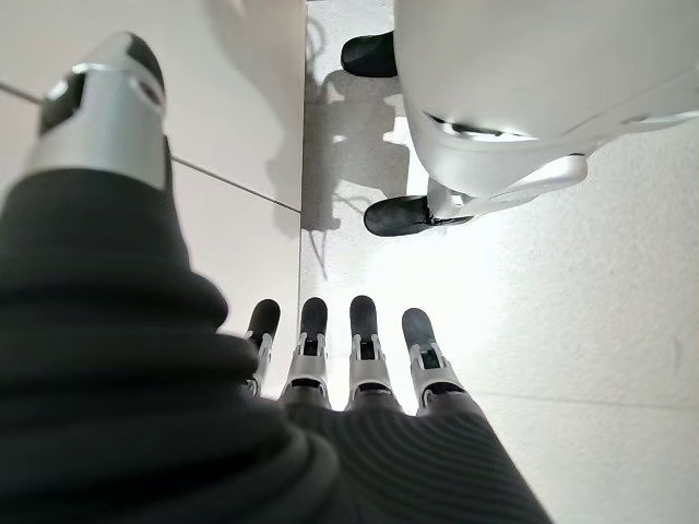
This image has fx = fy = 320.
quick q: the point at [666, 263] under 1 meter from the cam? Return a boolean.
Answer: True
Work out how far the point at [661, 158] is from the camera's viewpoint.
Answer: 0.520 meters
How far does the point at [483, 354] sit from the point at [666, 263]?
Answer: 0.335 meters
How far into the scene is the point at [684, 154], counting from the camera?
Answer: 0.516 meters
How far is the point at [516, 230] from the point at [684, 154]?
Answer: 0.302 meters
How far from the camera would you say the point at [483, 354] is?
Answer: 0.550 meters
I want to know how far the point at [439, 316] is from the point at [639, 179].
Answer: 0.396 meters
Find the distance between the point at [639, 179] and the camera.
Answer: 0.525 meters
